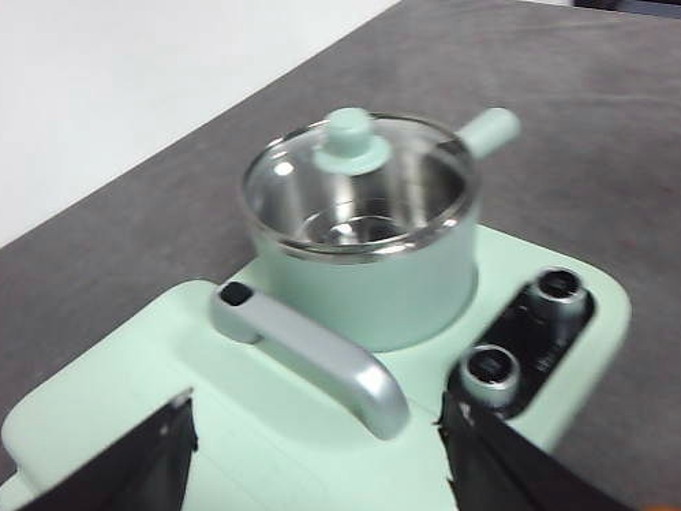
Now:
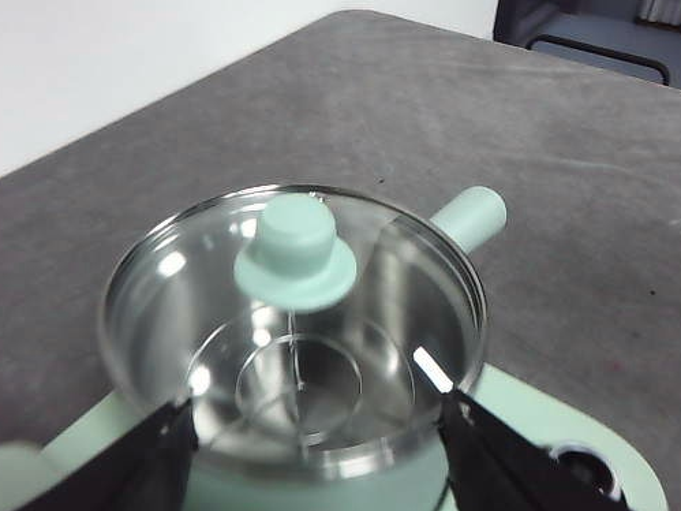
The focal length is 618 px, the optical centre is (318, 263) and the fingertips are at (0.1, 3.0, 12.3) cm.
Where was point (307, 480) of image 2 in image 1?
[363, 256]
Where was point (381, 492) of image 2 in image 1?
[410, 271]
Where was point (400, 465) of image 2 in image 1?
[419, 247]
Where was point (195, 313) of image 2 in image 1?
[299, 201]
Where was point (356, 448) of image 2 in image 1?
[390, 239]
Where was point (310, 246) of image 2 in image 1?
[356, 134]
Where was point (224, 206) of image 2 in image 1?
[312, 132]
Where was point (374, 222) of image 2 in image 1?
[407, 132]
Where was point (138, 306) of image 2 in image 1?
[265, 186]
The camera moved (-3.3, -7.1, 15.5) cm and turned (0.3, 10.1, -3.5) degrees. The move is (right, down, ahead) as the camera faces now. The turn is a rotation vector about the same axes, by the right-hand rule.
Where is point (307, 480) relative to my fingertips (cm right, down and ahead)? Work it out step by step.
Same point in image 1: (363, 256)
Lens distortion: small
Corrected for the turn = (363, 256) rotated by (-0.3, -10.1, 3.5) degrees = (254, 259)
Parallax in y = 259 - 480 = -221 px
Pixels from centre = 259 - 263 = -4 px
Depth = (focal length * move down - pixels from centre * move ahead) / parallax = (618 * (-7.1) - (-4) * 15.5) / (-221) = (-4387.8 - (-62)) / (-221) = -4325.8 / (-221) = 19.6 cm
Right of the camera = (x - centre x) * depth / focal length = (307 - 318) * 19.6 / 618 = -0.3 cm
Down from the camera = (y - centre y) * depth / focal length = (480 - 263) * 19.6 / 618 = 6.9 cm
Offset = (right, down, depth) - fingertips = (-0.3, 6.9, 19.6) - (0.1, 3.0, 12.3) = (-0.4, 3.9, 7.3) cm
Would the fingertips close on that exact spot? no
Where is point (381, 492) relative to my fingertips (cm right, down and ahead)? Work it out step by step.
Same point in image 1: (410, 271)
Lens distortion: small
Corrected for the turn = (410, 271) rotated by (-0.3, -10.1, 3.5) degrees = (300, 276)
Parallax in y = 276 - 492 = -216 px
Pixels from centre = 276 - 263 = 13 px
Depth = (focal length * move down - pixels from centre * move ahead) / parallax = (618 * (-7.1) - 13 * 15.5) / (-216) = (-4387.8 - 201.5) / (-216) = -4589.3 / (-216) = 21.2 cm
Right of the camera = (x - centre x) * depth / focal length = (381 - 318) * 21.2 / 618 = 2.2 cm
Down from the camera = (y - centre y) * depth / focal length = (492 - 263) * 21.2 / 618 = 7.9 cm
Offset = (right, down, depth) - fingertips = (2.2, 7.9, 21.2) - (0.1, 3.0, 12.3) = (2.1, 4.9, 8.9) cm
Would the fingertips close on that exact spot? no
